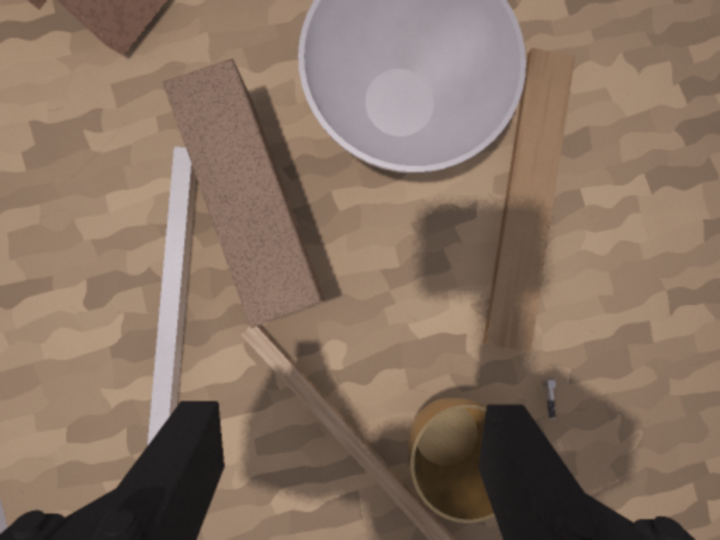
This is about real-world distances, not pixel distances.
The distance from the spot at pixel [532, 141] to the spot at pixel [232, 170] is 153 millimetres.
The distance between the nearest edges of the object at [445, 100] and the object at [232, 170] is 23 millimetres.
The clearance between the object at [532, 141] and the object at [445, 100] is 31 millimetres.
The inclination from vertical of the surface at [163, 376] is 90°.
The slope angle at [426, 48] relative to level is 47°.
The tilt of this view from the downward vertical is 4°.
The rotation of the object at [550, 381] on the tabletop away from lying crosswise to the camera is 85°.
